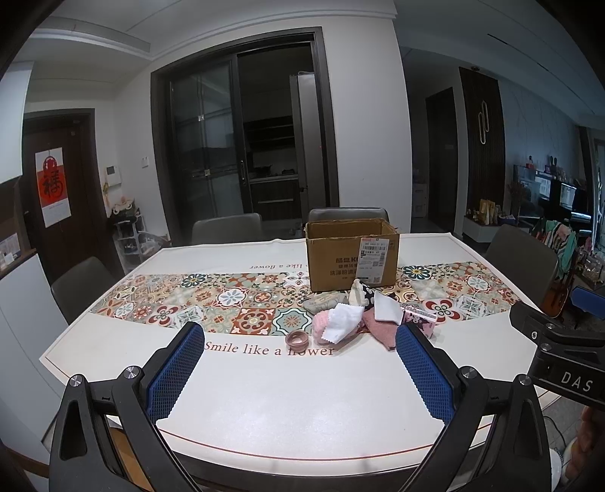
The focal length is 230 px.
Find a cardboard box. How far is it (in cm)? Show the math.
Pixel: (339, 257)
Edges: (307, 257), (398, 250)
Apparent size = √((398 - 307)² + (257 - 250)²) = 91 px
True size ≈ 23.2 cm
Distance = focal length · true size / apparent size = 230 · 23.2 / 91 = 58.6 cm
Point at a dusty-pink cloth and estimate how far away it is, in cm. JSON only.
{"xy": [383, 330], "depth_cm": 43.2}
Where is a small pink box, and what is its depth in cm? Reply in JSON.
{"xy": [425, 320], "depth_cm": 39.2}
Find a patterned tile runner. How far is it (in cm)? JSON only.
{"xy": [225, 303], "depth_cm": 60.0}
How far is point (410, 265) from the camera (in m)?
0.70
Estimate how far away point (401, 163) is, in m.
1.54
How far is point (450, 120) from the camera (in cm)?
222.6
